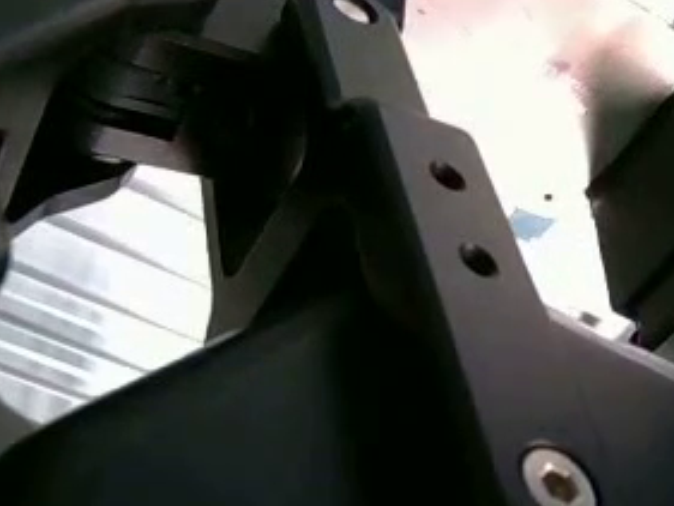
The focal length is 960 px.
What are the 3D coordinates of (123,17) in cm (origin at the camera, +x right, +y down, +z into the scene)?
(-2.2, -2.4, 10.0)

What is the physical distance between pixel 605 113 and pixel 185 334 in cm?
36.8

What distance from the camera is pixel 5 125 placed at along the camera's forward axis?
0.09 meters

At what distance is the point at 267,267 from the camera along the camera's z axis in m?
0.11

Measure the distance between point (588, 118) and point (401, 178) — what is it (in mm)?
79

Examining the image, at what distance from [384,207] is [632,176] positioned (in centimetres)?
8.4

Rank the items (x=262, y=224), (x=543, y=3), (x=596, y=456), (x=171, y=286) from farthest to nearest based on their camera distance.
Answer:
(x=171, y=286)
(x=543, y=3)
(x=262, y=224)
(x=596, y=456)

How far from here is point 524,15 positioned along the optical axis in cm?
14.5

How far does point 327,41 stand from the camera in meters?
0.10

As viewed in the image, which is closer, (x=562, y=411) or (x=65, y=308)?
(x=562, y=411)

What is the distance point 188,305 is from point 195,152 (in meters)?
0.37

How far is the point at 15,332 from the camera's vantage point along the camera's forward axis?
0.51 meters

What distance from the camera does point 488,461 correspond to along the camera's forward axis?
67 mm

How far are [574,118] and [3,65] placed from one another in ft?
0.32

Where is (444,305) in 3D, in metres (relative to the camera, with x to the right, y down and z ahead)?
(0.009, 0.004, 0.077)

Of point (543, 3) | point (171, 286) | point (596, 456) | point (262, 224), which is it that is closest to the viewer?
point (596, 456)

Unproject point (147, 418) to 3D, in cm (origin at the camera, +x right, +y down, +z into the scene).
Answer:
(-1.3, 1.2, 6.8)

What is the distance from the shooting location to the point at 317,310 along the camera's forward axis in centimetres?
8.3

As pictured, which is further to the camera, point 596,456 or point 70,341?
point 70,341

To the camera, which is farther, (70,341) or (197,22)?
(70,341)

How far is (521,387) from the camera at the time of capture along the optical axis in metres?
0.07

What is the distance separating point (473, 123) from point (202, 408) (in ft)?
0.31

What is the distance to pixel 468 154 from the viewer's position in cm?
9.6
